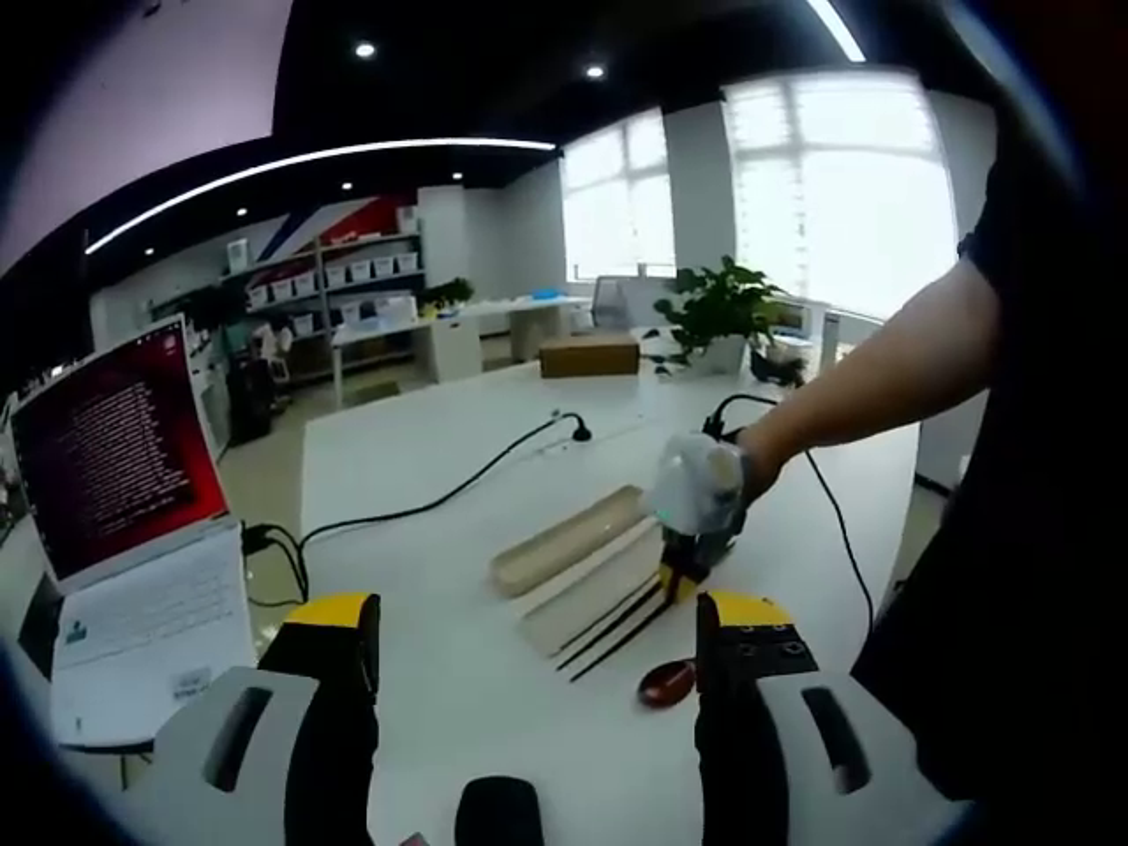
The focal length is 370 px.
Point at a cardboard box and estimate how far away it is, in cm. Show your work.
Position in the image: (586, 353)
Edge pixels: (540, 358), (638, 353)
Size in the image = sqrt((638 - 540)**2 + (358 - 353)**2) = 98 px
Actual size ~ 29.7 cm
Depth = focal length * actual size / size in the image = 370 * 29.7 / 98 = 112.1 cm
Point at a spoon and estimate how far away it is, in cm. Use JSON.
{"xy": [667, 682], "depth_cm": 25.3}
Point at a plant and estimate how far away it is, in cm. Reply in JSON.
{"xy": [730, 300], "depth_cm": 99.7}
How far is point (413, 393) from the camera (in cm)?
108.0
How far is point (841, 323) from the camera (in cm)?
180.4
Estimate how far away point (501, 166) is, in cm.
485.3
